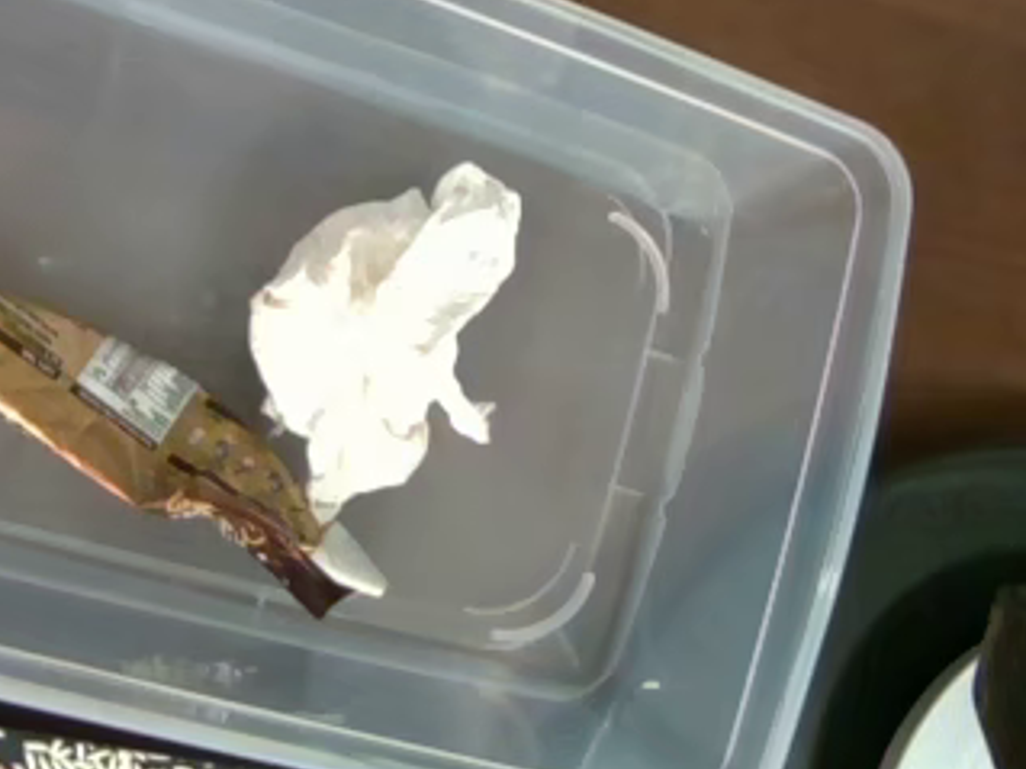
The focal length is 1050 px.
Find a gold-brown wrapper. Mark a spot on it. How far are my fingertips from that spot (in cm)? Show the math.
Where the fingertips would meet: at (471, 649), depth ≈ 9.5 cm
Gold-brown wrapper: at (110, 407), depth ≈ 29.9 cm
Forward = object depth - fingertip depth = 29.9 - 9.5 = 20.4 cm
Right of the fingertips ≈ -10.5 cm
Down from the fingertips ≈ 0.3 cm
Straight-line distance = sqrt(forward^2 + right^2 + down^2) = sqrt(20.4^2 + (-10.5)^2 + 0.3^2) = 22.9 cm
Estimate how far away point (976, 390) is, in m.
0.393
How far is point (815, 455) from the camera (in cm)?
27.0
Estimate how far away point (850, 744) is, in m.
0.368
